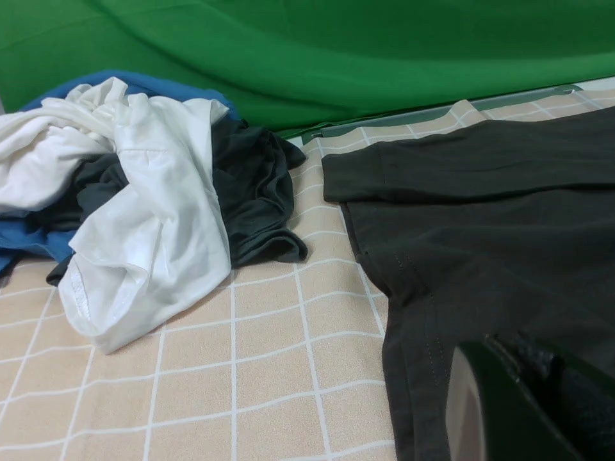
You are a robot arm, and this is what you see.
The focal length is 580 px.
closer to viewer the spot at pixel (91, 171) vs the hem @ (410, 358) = The hem @ (410, 358).
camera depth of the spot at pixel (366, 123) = 63.2 cm.
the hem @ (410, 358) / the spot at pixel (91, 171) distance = 31.2 cm.
